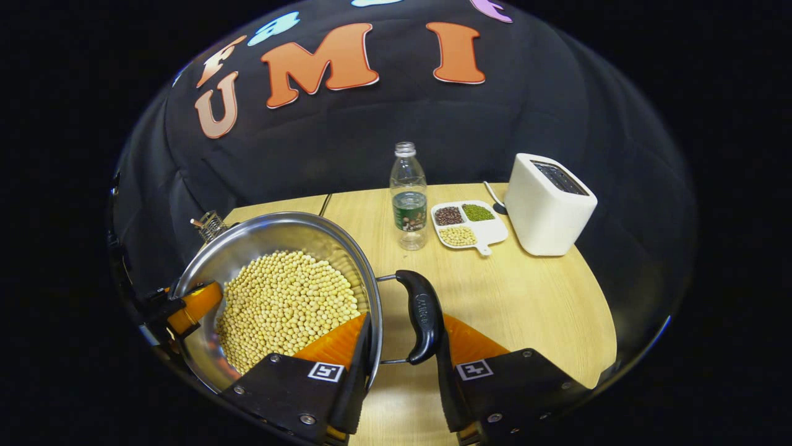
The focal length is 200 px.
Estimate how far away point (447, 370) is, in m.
0.07
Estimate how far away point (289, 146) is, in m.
0.52
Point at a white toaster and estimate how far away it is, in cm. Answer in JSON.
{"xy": [551, 202], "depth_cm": 24.6}
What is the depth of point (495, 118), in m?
0.44
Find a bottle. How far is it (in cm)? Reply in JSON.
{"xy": [408, 178], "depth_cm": 28.6}
